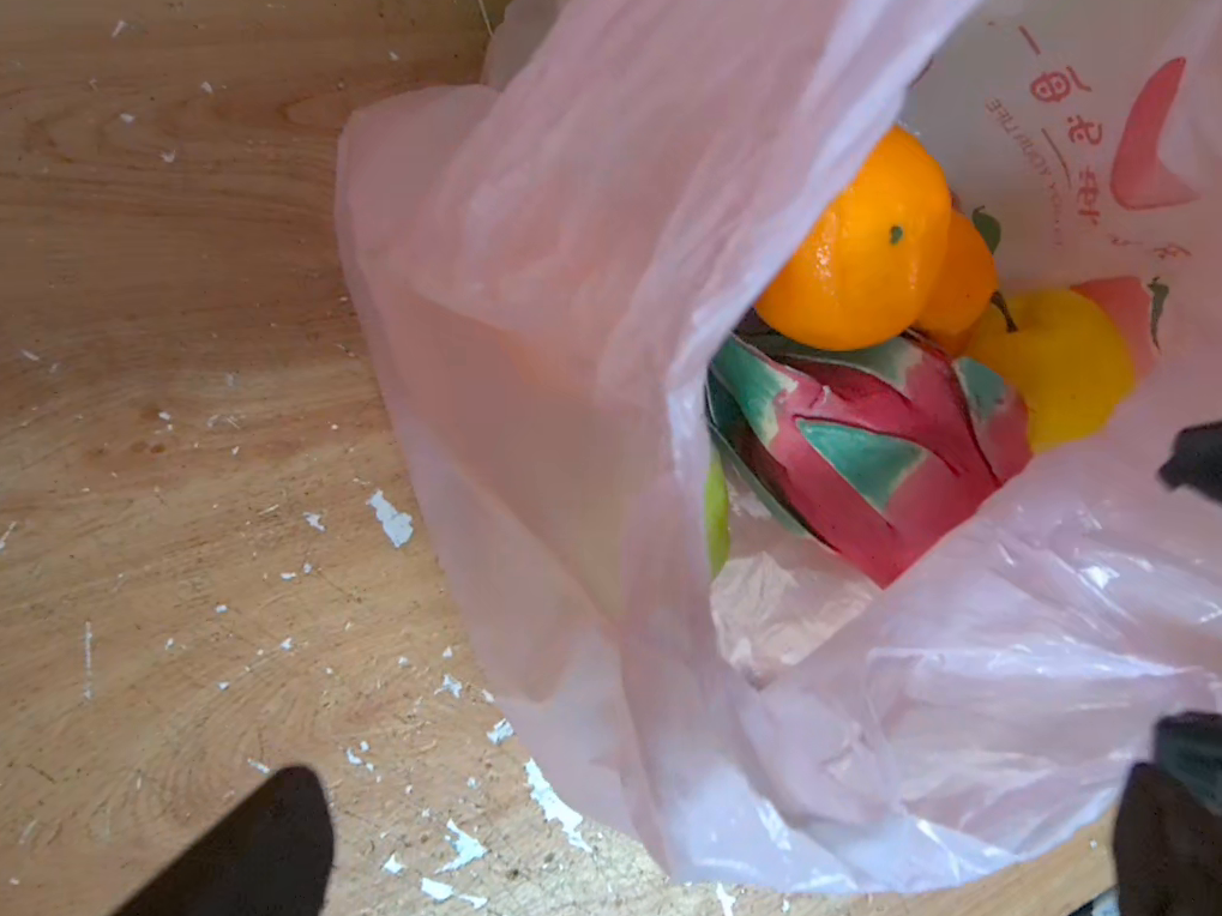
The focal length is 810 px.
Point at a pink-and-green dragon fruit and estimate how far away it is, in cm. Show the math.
Position in the image: (877, 443)
Opposite edges: (770, 500), (936, 348)
Apparent size = √((936 - 770)² + (500 - 348)²) = 225 px
Physical size ≈ 7.9 cm
Depth = focal length × physical size / apparent size = 810 × 7.9 / 225 = 28.4 cm
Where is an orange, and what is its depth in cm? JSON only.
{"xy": [853, 288], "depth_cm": 26.1}
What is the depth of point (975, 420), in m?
0.28
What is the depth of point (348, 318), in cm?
29.7
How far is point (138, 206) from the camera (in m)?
0.28
